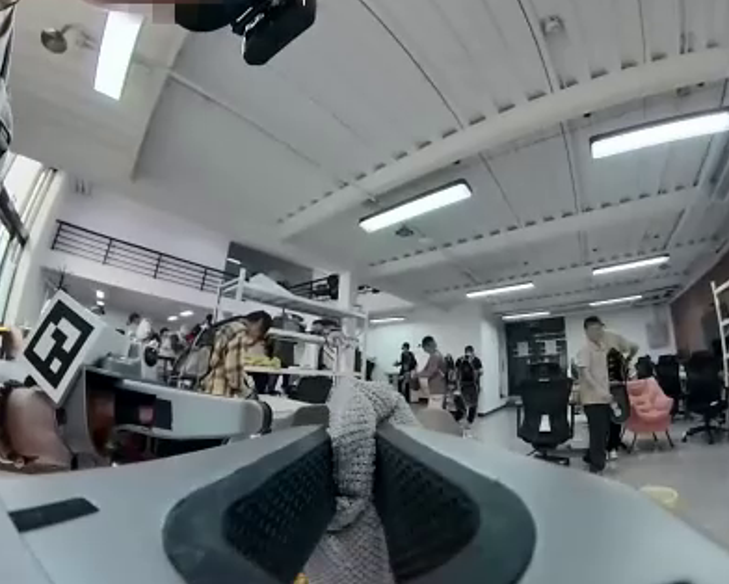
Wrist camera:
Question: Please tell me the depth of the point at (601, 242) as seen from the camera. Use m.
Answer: About 3.62 m

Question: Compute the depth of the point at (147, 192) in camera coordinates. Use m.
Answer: About 2.69 m

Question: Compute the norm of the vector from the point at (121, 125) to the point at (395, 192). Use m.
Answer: About 2.85 m

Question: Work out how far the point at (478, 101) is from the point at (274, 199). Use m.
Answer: About 2.42 m

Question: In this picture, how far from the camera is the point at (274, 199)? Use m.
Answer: About 3.18 m

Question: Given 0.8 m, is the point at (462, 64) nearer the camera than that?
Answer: No

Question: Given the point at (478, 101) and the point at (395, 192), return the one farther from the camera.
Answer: The point at (395, 192)

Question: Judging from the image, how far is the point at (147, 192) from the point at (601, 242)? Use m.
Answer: About 6.35 m

